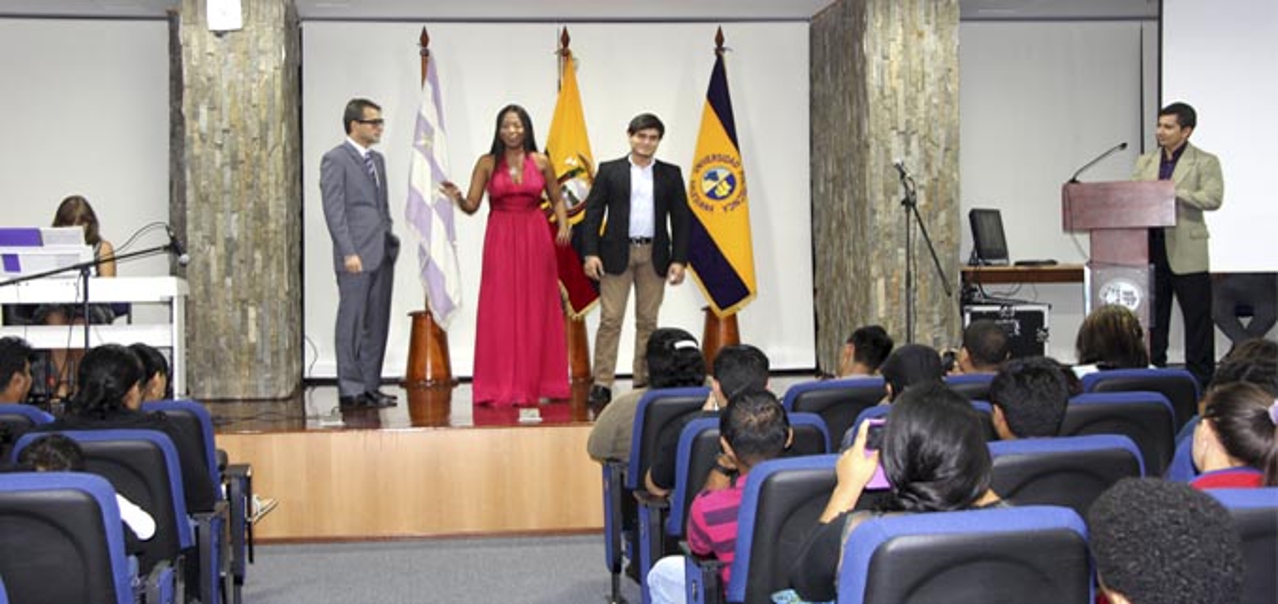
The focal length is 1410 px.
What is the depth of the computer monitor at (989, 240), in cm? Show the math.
Opposite edges: (989, 208), (989, 265)
Physical size ≈ 38.5 cm
Size in pixels = 265 - 208 = 57 px
Depth = focal length · physical size / size in pixels = 1410 · 38.5 / 57 = 952.4 cm
